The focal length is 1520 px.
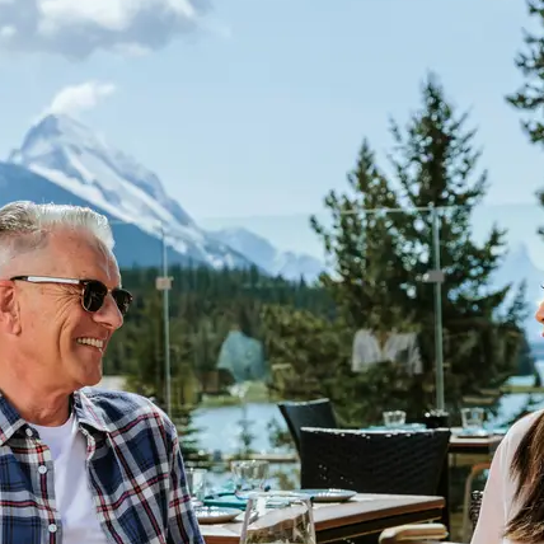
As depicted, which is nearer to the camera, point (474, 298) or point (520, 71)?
point (474, 298)

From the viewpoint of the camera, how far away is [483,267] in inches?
366

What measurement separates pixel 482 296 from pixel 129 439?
6.77 m

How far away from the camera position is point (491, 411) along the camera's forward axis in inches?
361

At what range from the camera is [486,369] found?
9.25 meters

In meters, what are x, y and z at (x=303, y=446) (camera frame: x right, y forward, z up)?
(0.11, 5.25, -0.60)

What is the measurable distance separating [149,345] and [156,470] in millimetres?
7253

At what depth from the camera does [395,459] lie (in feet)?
16.7

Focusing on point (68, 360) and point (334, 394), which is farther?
point (334, 394)

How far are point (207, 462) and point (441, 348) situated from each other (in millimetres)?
1670

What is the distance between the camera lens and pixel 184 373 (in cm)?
989

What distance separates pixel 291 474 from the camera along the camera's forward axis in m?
9.43

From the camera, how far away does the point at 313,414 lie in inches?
331

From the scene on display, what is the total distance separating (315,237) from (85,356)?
23.6 feet

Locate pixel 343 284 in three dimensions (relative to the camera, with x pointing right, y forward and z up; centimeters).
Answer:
(45, 962, -8)

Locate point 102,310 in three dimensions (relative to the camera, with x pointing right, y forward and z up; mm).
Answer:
(-297, 2663, -68)

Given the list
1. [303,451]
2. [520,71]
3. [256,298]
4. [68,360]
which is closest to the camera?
[68,360]

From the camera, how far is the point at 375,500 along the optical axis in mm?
4536

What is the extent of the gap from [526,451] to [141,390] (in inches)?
294

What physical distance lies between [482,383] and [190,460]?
1924 millimetres

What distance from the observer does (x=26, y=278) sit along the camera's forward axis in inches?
104

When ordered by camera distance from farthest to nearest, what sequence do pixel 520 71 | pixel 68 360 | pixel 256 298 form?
pixel 520 71
pixel 256 298
pixel 68 360
